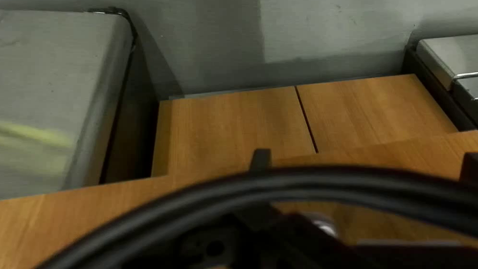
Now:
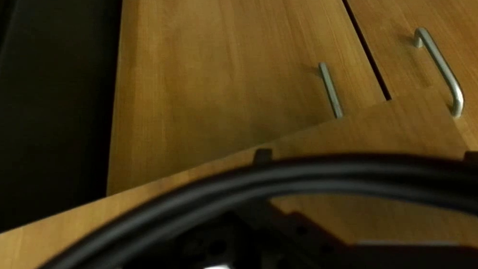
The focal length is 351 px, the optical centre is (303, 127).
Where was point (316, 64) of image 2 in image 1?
hidden
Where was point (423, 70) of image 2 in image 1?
hidden
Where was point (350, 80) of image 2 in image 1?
hidden
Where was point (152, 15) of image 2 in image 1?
[181, 161]
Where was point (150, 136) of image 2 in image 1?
hidden
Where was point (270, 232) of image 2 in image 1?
on the gripper
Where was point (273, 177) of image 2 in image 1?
on the gripper
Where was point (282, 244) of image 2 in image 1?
on the gripper
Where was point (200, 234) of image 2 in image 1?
on the gripper
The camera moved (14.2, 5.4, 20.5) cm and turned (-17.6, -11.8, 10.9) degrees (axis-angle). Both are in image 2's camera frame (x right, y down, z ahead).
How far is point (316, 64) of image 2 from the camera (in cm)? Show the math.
In image 1: hidden, so can't triangulate
Depth ≈ 42.9 cm
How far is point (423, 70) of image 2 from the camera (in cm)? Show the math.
In image 1: hidden, so can't triangulate
Depth ≈ 37.4 cm
